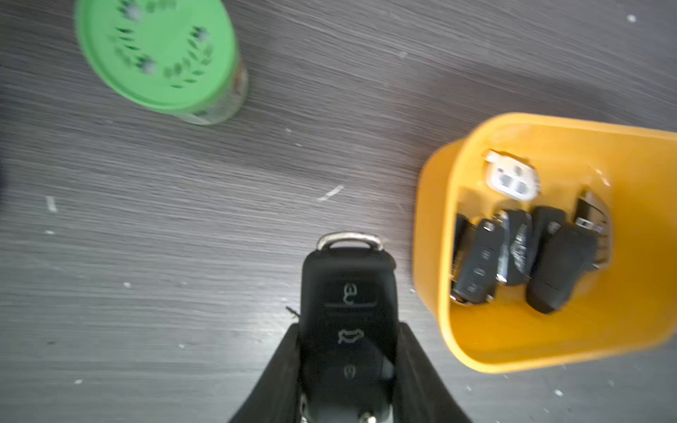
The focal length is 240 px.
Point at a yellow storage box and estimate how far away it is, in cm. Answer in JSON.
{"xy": [617, 316], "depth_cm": 21.6}
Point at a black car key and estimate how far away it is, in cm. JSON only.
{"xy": [476, 263], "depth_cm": 18.4}
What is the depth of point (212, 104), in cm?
13.8
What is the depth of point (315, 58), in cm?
18.4
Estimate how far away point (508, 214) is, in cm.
20.9
